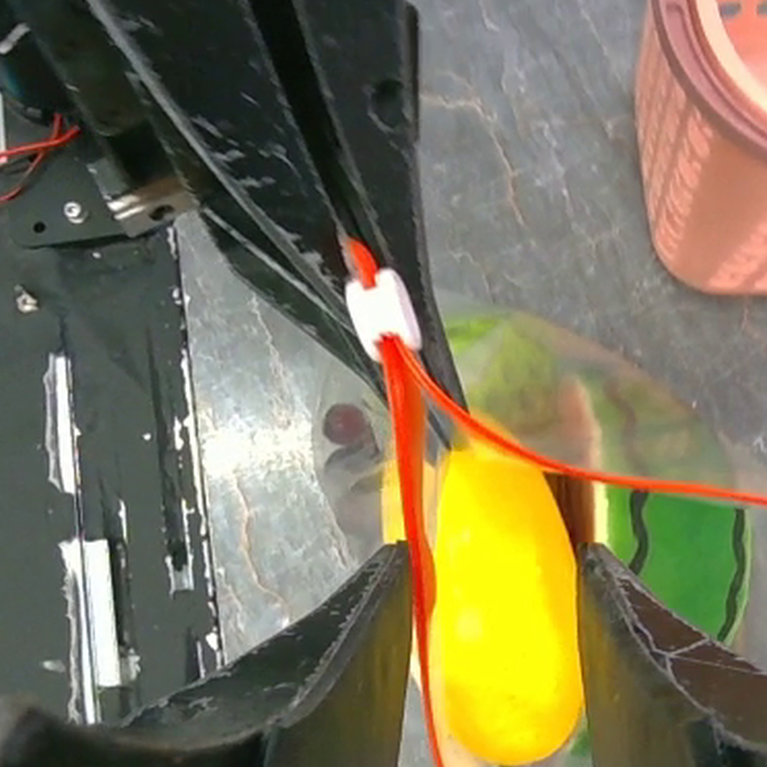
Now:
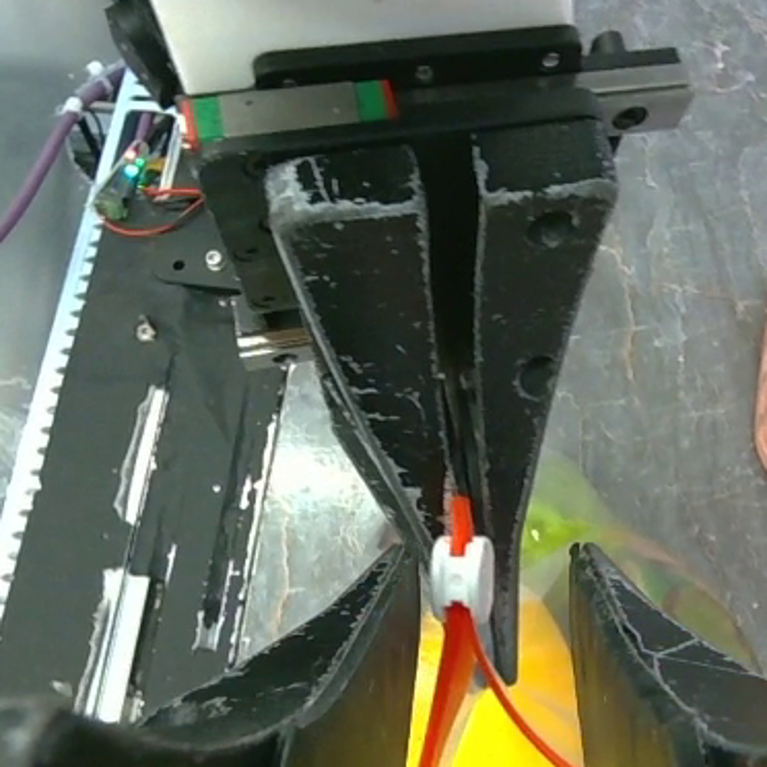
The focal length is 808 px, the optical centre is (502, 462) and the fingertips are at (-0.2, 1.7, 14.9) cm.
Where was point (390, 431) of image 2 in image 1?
[270, 197]
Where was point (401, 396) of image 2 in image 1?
[267, 155]
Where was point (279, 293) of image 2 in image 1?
[122, 103]
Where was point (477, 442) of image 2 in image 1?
[357, 191]
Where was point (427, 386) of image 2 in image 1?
[288, 137]
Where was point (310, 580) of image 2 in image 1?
[265, 496]
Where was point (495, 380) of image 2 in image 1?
[352, 118]
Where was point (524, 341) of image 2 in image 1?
[363, 63]
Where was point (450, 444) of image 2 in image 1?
[331, 199]
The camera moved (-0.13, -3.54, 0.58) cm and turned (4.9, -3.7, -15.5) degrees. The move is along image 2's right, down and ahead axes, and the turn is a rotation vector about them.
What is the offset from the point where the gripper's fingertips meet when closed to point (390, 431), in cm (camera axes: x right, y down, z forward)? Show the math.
Match in image 1: (270, 197)
Lens distortion: small
With the camera's turn undone = (270, 197) rotated by (-4.9, 3.7, 15.5) degrees = (397, 231)
Disparity in y = 231 − 431 = -200 px
Pixels from centre = 231 − 462 = -231 px
Depth = (focal length × move down − pixels from centre × move ahead) ÷ disparity = (808 × (-3.54) − (-231) × 0.58) ÷ (-200) = (-2860.32 − (-133.98)) ÷ (-200) = -2726.34 ÷ (-200) = 13.6 cm
Right of the camera = (x − centre x) × depth ÷ focal length = (390 − 502) × 13.6 ÷ 808 = -1.9 cm
Down from the camera = (y − centre y) × depth ÷ focal length = (431 − 462) × 13.6 ÷ 808 = -0.5 cm
Offset = (right, down, depth) − fingertips = (-1.9, -0.5, 13.6) − (-0.2, 1.7, 14.9) = (-1.7, -2.2, -1.3) cm
Is that point where the fingertips would close? no
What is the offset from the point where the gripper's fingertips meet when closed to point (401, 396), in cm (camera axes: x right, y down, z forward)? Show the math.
Match in image 1: (267, 155)
Lens distortion: small
With the camera's turn undone = (267, 155) rotated by (-4.9, 3.7, 15.5) degrees = (405, 192)
Disparity in y = 192 − 396 = -204 px
Pixels from centre = 192 − 462 = -270 px
Depth = (focal length × move down − pixels from centre × move ahead) ÷ disparity = (808 × (-3.54) − (-270) × 0.58) ÷ (-204) = (-2860.32 − (-156.6)) ÷ (-204) = -2703.72 ÷ (-204) = 13.3 cm
Right of the camera = (x − centre x) × depth ÷ focal length = (401 − 502) × 13.3 ÷ 808 = -1.7 cm
Down from the camera = (y − centre y) × depth ÷ focal length = (396 − 462) × 13.3 ÷ 808 = -1.1 cm
Offset = (right, down, depth) − fingertips = (-1.7, -1.1, 13.3) − (-0.2, 1.7, 14.9) = (-1.5, -2.8, -1.6) cm
Is that point where the fingertips would close? no
